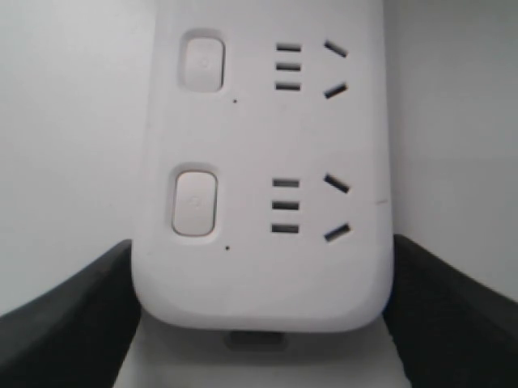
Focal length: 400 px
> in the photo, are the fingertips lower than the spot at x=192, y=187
Yes.
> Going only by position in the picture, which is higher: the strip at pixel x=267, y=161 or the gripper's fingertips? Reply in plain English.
In the picture, the strip at pixel x=267, y=161 appears higher than the gripper's fingertips.
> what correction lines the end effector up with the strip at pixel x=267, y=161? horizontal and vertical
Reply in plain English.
Jog 0.001 metres right and 0.038 metres up.
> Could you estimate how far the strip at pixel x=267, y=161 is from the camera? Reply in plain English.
About 0.107 metres from the camera.
